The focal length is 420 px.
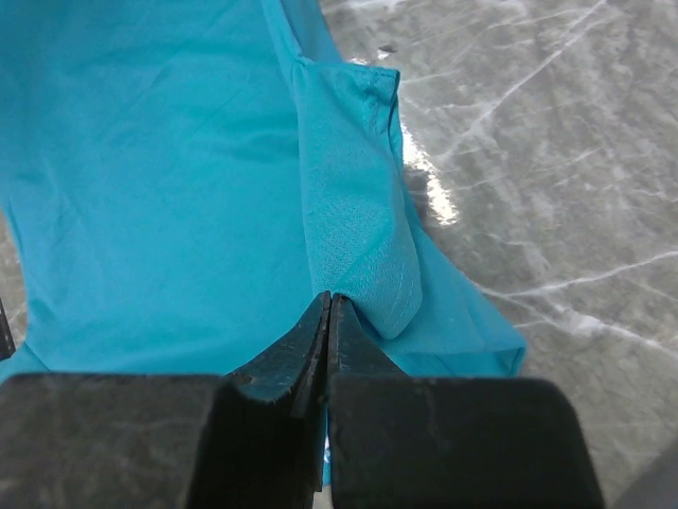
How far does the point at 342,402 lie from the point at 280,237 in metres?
0.288

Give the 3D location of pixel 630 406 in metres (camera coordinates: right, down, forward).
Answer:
(0.168, 0.091, 0.244)

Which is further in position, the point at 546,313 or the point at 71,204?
the point at 71,204

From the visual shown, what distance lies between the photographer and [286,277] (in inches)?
12.26

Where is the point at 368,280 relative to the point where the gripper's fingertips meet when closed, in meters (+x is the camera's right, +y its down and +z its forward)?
(0.013, -0.008, 0.007)

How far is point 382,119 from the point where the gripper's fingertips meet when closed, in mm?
106

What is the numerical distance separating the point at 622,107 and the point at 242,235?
10.84 inches

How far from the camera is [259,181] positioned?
324mm

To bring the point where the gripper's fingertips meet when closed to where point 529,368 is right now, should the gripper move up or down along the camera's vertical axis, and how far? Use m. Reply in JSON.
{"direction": "down", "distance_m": 0.055}

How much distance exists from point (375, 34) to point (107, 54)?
25.2 cm

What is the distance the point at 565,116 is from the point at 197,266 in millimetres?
288

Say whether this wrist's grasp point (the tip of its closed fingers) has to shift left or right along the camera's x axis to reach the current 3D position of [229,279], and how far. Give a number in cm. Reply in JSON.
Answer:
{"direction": "left", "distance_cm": 8.6}

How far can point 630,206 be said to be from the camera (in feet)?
0.834

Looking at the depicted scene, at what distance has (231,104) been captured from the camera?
1.107ft

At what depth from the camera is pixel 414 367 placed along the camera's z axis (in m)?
0.255

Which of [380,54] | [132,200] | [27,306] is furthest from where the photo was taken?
[27,306]

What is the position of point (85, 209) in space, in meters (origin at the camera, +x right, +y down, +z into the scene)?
(-0.235, -0.038, 0.370)

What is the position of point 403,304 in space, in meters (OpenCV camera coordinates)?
(0.022, 0.021, 0.165)

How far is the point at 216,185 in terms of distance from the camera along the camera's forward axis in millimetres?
335

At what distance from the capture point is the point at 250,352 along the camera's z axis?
1.025ft

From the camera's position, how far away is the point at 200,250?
334mm

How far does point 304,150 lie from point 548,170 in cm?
17.0

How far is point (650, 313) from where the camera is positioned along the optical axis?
0.246 meters

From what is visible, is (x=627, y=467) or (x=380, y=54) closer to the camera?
(x=627, y=467)

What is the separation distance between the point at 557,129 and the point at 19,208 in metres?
0.466

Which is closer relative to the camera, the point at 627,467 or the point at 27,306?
the point at 627,467

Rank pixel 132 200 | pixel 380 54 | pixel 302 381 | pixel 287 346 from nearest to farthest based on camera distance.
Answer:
pixel 302 381, pixel 287 346, pixel 380 54, pixel 132 200
